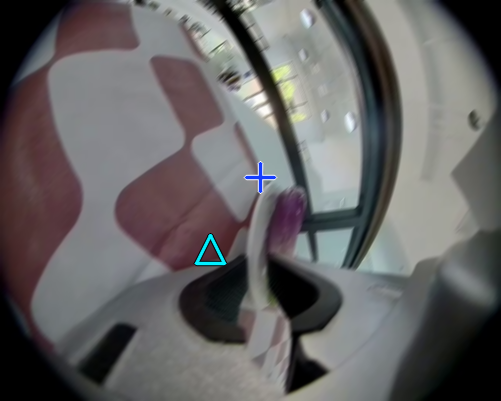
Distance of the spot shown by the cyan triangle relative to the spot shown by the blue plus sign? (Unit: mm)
122 millimeters
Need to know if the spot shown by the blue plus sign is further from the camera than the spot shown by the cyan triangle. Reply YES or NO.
YES
